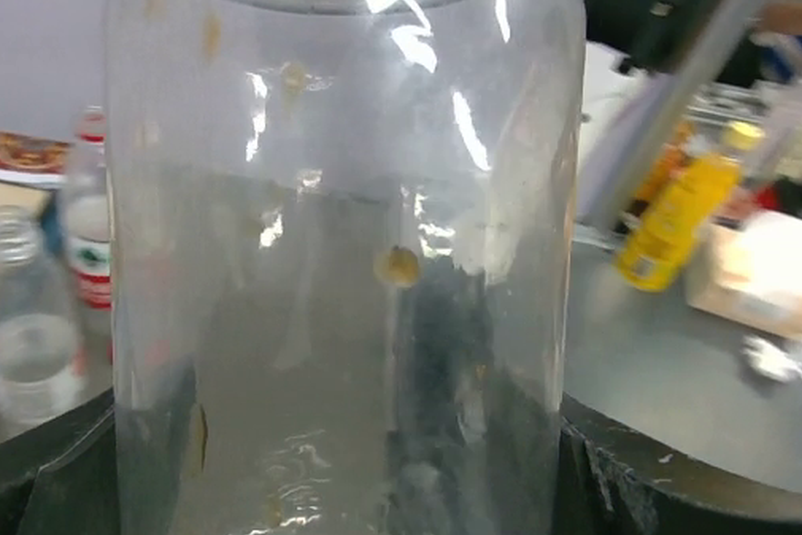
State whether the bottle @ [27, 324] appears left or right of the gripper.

left

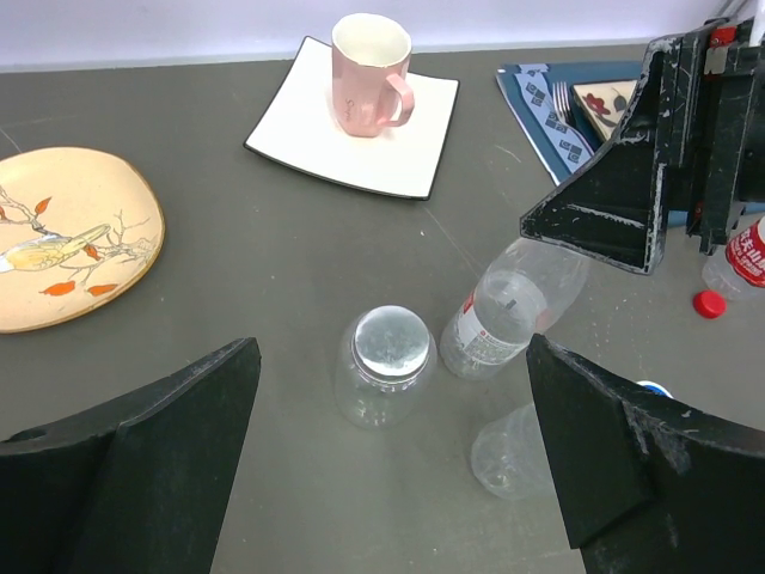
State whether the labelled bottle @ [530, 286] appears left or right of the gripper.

right

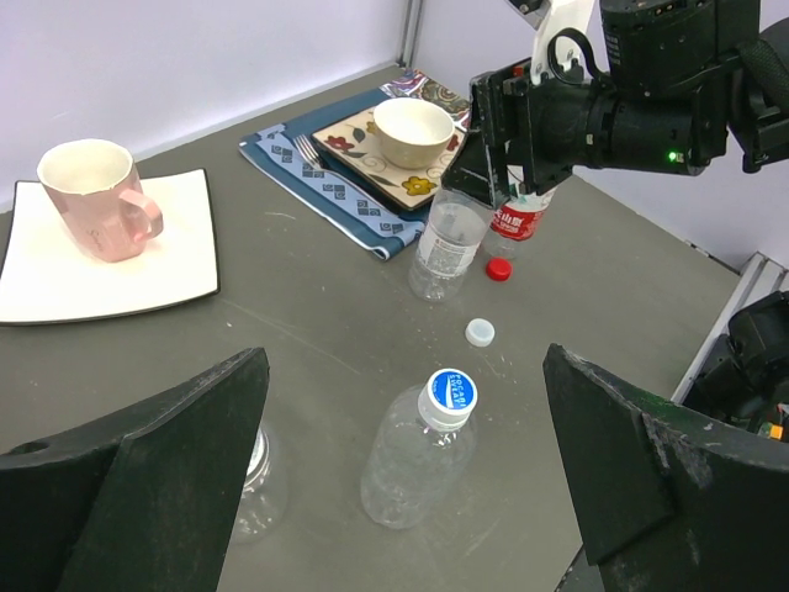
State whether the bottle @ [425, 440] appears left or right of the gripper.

right

